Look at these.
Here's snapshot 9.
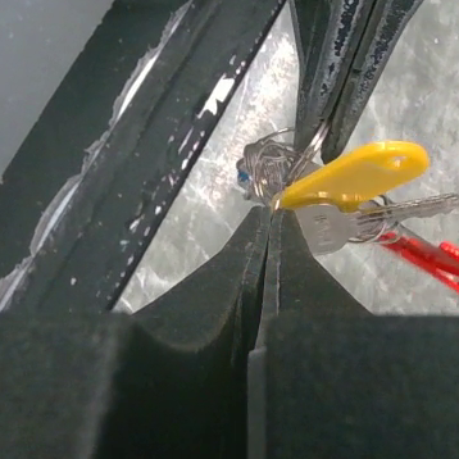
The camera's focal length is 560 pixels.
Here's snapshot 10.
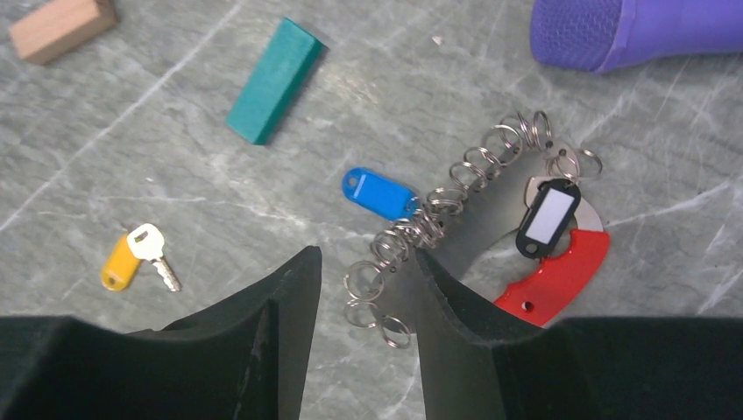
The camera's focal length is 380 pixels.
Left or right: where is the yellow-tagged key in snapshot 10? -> left
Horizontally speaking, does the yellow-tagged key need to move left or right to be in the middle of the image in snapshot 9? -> left
